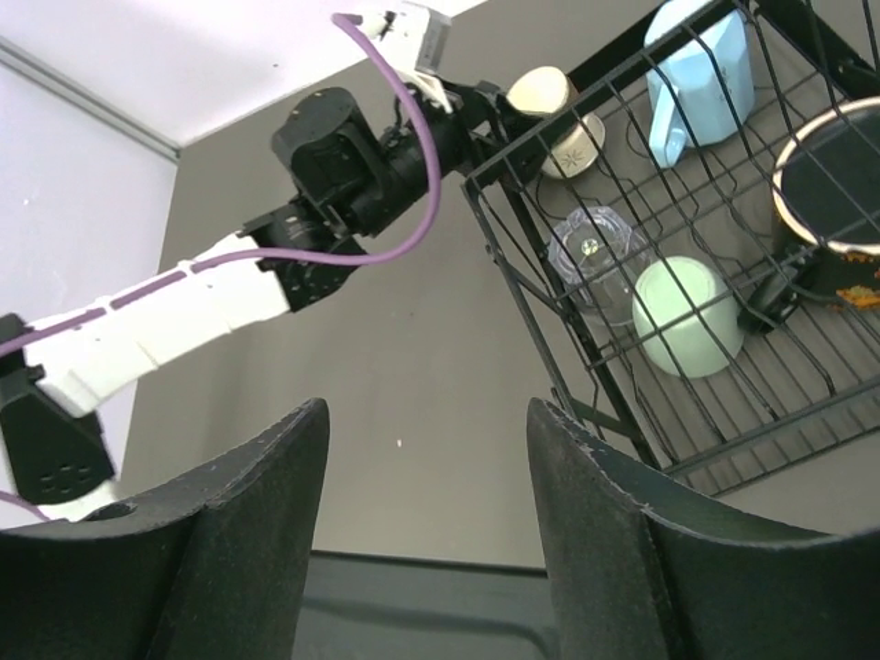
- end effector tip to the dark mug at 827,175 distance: 325mm.
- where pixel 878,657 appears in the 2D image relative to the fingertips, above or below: Below.
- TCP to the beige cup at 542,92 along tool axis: 389mm.
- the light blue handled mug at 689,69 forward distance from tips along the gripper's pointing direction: 344mm.
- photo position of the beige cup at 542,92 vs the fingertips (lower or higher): Higher.
